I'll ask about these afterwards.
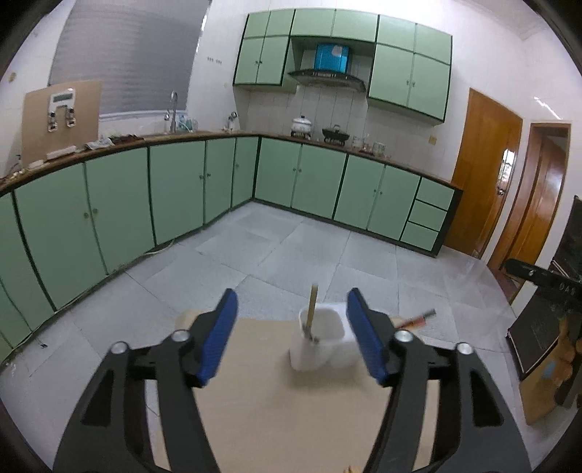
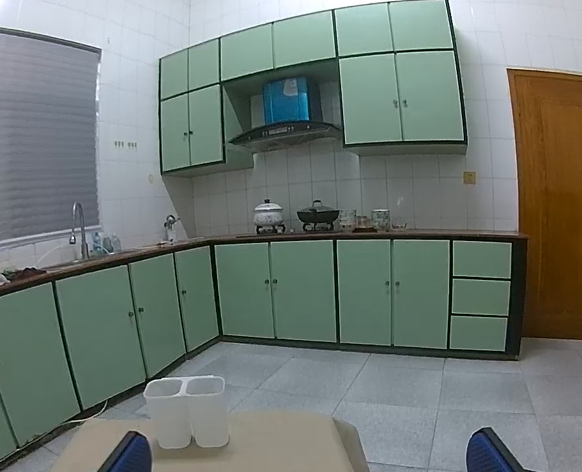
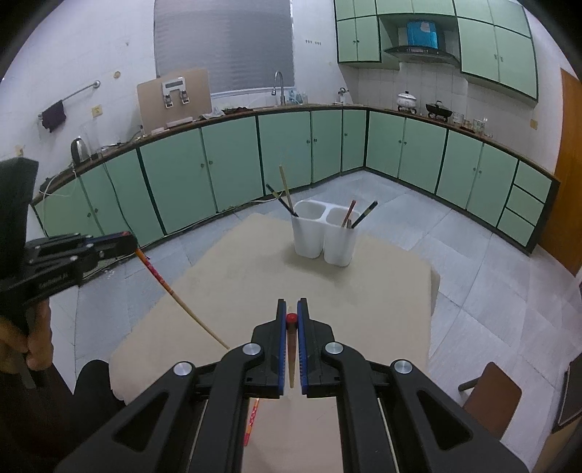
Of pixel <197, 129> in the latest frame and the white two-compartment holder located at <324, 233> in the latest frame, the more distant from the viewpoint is pixel <197, 129> in the latest frame.
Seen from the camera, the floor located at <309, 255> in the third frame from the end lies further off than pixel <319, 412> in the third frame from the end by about 1.42 m.
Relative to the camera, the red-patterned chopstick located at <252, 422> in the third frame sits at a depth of 0.26 m.
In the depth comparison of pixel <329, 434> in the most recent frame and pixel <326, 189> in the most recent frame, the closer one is pixel <329, 434> in the most recent frame.
